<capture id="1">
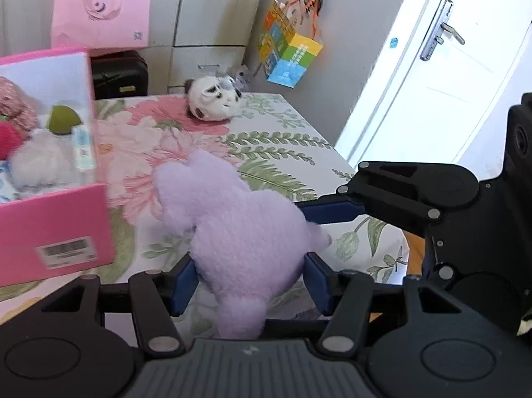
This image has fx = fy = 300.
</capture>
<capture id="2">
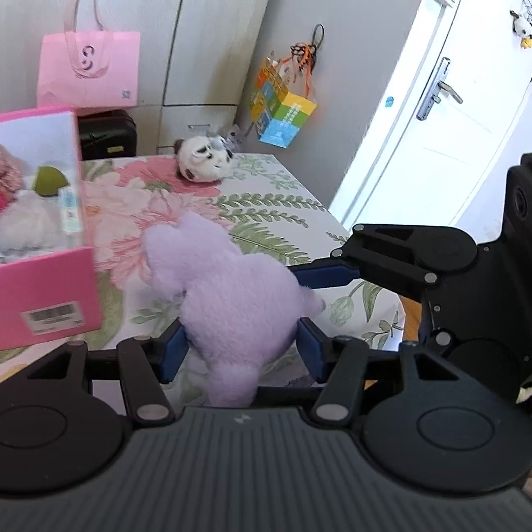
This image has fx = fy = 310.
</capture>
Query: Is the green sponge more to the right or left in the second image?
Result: left
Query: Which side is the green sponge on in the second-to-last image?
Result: left
